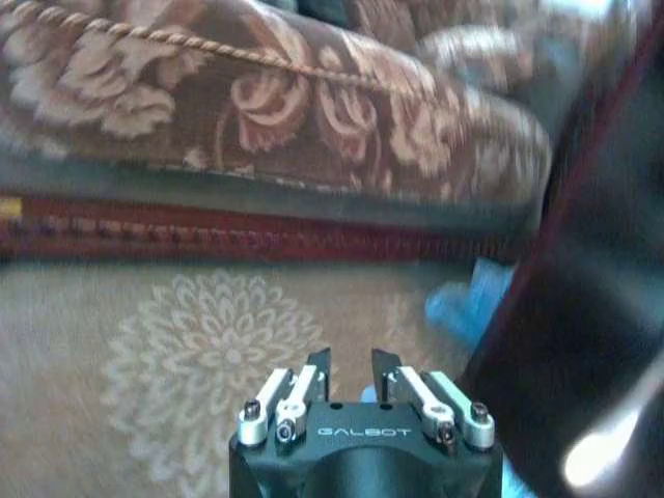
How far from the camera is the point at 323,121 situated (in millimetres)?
638

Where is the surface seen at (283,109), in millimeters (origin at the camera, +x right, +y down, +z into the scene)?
(-94, -192, 600)

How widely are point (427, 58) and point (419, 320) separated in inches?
25.84

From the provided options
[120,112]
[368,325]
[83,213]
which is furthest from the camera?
[368,325]

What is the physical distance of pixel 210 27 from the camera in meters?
0.526

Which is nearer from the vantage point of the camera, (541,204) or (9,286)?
(9,286)

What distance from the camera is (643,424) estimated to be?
490mm

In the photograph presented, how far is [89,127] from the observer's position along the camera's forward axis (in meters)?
0.481

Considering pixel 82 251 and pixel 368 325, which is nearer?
pixel 82 251

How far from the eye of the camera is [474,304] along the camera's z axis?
3.246 feet

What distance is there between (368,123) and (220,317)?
17.57 inches

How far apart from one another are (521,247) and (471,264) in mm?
225

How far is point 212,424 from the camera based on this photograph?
580 mm

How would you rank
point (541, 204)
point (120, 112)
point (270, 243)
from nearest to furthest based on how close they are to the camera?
point (120, 112) < point (270, 243) < point (541, 204)

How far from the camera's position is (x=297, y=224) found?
0.800m

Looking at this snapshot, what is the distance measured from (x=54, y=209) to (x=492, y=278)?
1.082 metres

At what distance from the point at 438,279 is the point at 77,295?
98.6 cm

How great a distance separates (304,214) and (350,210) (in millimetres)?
122

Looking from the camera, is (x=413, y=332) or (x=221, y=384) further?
(x=413, y=332)

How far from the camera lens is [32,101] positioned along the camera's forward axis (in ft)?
1.468

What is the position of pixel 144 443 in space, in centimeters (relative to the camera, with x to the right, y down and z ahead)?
(-30.1, 22.4, 52.6)

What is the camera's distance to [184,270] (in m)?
0.799

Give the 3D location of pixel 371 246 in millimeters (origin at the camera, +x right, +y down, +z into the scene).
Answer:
(95, -14, 915)
